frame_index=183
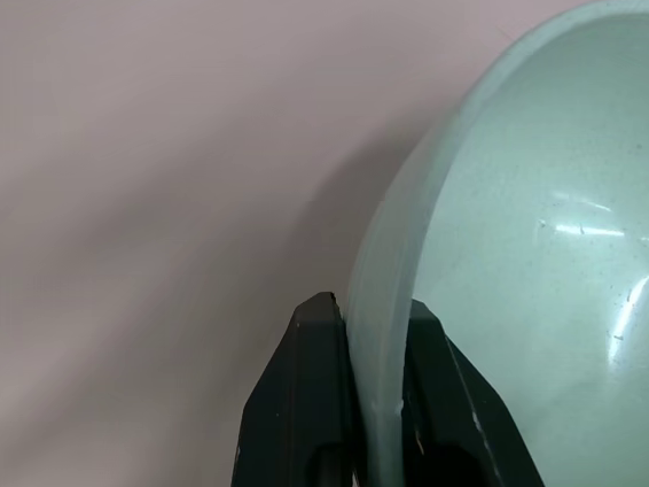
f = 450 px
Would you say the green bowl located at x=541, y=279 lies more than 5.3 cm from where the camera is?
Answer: Yes.
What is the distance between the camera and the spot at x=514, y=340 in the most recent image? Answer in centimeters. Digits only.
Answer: 12.6
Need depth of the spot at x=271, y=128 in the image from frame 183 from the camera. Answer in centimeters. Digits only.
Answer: 14.2
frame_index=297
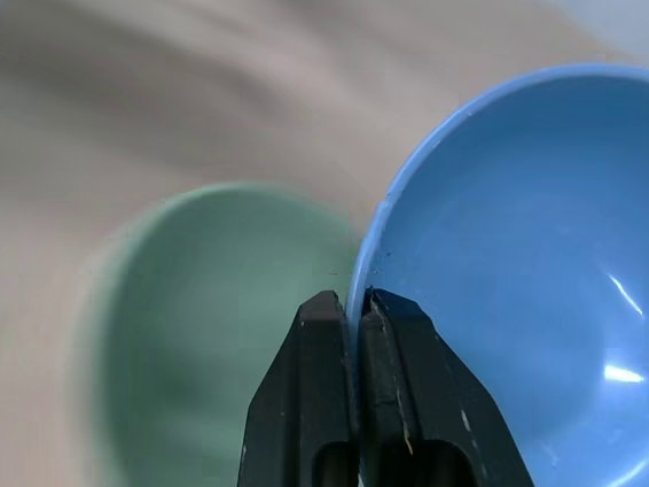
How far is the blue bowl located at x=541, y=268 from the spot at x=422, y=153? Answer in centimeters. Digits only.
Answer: 6.6
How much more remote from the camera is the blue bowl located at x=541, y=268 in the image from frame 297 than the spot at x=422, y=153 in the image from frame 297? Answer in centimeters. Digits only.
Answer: 4.4
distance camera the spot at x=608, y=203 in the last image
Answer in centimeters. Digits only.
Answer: 12.9
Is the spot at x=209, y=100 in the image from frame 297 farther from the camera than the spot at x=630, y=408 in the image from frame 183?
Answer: Yes.
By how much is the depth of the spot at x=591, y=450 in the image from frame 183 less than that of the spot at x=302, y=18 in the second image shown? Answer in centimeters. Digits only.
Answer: 20.2
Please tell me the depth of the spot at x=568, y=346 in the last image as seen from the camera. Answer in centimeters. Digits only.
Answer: 13.5
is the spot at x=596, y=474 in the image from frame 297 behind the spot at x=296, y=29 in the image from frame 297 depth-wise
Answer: No.
